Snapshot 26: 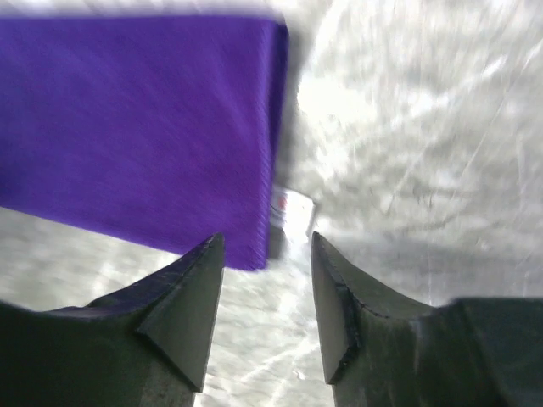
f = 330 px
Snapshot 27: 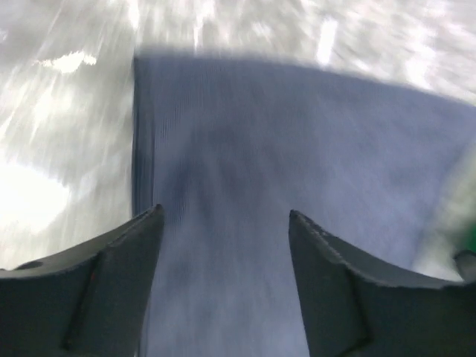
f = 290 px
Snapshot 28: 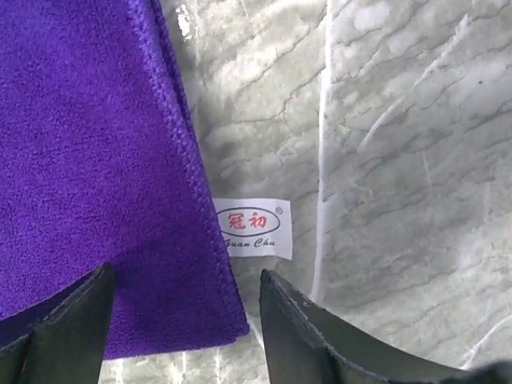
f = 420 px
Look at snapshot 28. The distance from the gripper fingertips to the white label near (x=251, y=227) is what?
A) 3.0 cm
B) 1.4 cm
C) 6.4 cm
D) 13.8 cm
A) 3.0 cm
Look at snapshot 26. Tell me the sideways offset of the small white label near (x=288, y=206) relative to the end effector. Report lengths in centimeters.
right 1.1 cm
